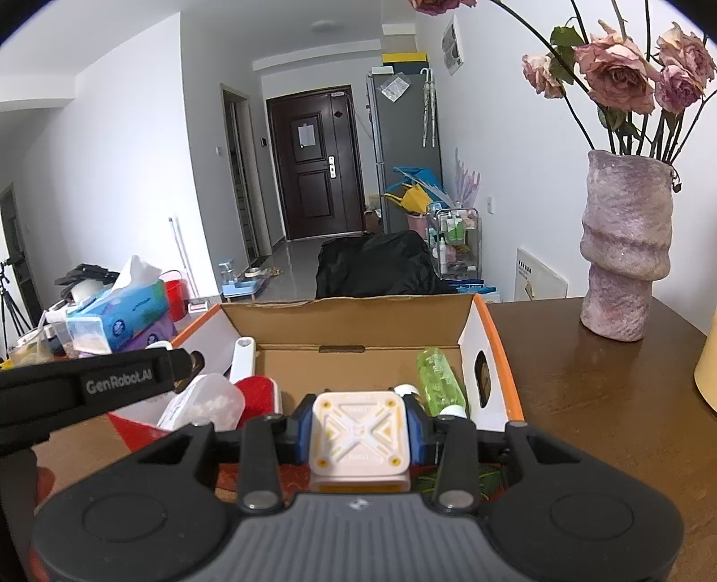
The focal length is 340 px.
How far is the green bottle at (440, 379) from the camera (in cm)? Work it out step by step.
True size ≈ 3.5 cm
Endpoints: (419, 384), (456, 377)
Size in the image = √((456 − 419)² + (384 − 377)²) = 38 px
Distance = focal length × true size / size in the image = 340 × 3.5 / 38 = 31.3 cm
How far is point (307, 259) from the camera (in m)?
3.714
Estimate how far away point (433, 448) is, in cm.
9.5
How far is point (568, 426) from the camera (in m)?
0.254
